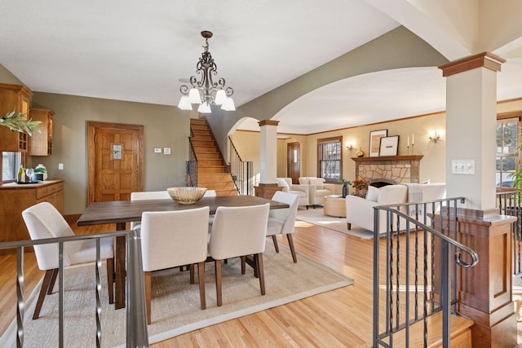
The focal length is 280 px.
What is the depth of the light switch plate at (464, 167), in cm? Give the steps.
Edges: (451, 167), (475, 167)
Physical span ~ 19.2 cm
Apparent span = 475 - 451 = 24 px
Distance from the camera = focal length * physical span / apparent span = 280 * 19.2 / 24 = 224.0 cm
